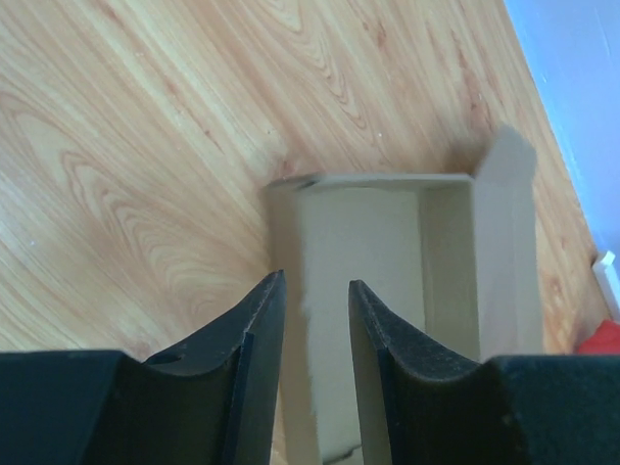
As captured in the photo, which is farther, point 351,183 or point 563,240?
point 563,240

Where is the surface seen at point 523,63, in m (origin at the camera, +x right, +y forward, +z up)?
(0.296, 0.544, 0.233)

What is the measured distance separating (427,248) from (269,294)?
0.321 m

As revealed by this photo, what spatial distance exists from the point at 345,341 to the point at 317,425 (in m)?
0.078

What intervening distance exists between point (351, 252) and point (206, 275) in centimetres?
13.3

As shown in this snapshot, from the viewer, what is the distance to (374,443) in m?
0.080

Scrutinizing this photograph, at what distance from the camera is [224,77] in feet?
0.983

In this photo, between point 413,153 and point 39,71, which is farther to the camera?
point 413,153

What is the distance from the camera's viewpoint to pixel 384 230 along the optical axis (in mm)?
383

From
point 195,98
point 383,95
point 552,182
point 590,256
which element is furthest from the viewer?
point 590,256

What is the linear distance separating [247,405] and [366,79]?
359 millimetres

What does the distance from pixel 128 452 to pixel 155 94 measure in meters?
0.275

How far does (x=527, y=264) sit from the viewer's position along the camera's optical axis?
479 mm

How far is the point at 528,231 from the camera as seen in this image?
48.3 centimetres

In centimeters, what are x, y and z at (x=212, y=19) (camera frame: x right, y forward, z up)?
(-7.2, 29.5, 15.7)

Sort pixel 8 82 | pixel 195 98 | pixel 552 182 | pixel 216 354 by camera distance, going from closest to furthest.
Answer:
pixel 216 354
pixel 8 82
pixel 195 98
pixel 552 182

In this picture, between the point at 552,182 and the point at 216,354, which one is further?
the point at 552,182

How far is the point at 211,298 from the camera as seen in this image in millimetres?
292

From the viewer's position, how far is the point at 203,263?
28.9cm

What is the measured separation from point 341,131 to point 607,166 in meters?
0.485

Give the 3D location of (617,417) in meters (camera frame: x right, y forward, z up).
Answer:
(0.024, 0.031, -0.015)

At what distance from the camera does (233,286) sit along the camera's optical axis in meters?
0.301

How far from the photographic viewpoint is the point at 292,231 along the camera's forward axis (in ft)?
0.996
